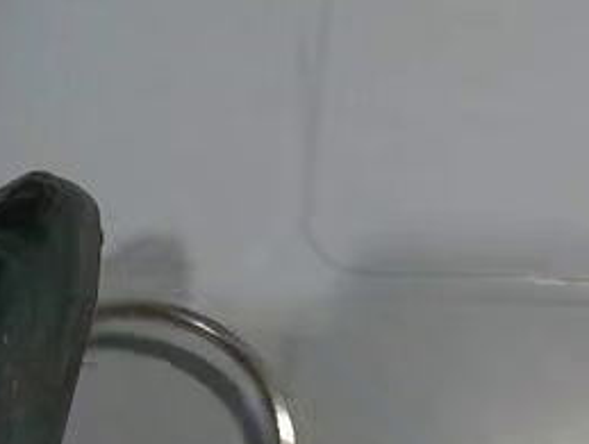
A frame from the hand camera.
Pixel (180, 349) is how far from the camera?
124 mm
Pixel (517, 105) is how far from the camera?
171 mm
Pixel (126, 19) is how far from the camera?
166 mm
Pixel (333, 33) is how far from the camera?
175 mm
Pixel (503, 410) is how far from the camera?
128 mm
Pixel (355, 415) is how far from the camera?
122 mm
